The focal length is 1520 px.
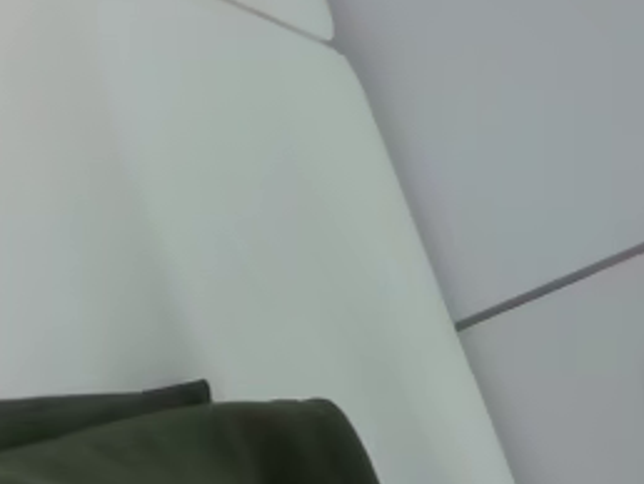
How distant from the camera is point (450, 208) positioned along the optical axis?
0.874 metres

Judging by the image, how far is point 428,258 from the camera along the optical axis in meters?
0.875

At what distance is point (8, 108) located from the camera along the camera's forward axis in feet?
1.739

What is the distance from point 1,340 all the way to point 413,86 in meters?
0.462

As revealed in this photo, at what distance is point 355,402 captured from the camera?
2.274ft

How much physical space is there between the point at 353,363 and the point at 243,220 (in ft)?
0.307

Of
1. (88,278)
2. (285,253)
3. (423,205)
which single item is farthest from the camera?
(423,205)

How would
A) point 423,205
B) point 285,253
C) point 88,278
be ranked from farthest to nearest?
point 423,205, point 285,253, point 88,278

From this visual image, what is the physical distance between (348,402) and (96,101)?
187 mm

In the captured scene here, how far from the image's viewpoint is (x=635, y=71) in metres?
0.831

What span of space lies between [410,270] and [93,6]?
0.919ft

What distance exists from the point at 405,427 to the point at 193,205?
0.176 m

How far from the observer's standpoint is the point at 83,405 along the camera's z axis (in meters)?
0.486

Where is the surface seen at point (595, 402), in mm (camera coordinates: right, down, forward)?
(150, 89, 835)

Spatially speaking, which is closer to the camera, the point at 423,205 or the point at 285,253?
the point at 285,253

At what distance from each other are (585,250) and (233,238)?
0.263m

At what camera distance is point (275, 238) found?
690 mm

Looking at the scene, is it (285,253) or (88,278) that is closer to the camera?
(88,278)

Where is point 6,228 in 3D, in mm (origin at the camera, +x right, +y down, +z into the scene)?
(-103, -4, 497)

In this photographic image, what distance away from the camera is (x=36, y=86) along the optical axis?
55.3cm

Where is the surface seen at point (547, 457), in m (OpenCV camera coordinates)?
(0.126, 0.121, 0.845)

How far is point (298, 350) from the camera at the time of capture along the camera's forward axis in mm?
662
